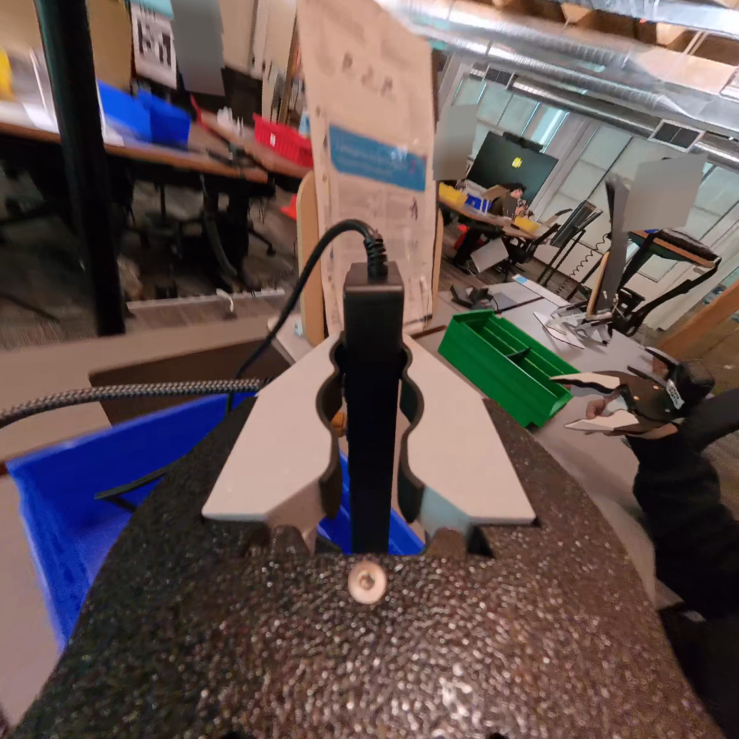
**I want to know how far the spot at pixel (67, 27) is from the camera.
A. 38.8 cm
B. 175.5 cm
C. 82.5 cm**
A.

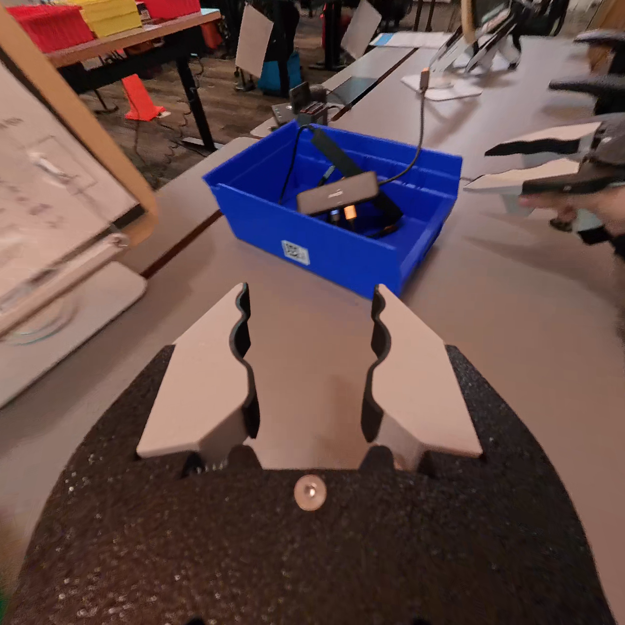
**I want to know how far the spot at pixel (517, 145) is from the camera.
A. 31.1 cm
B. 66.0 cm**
A.

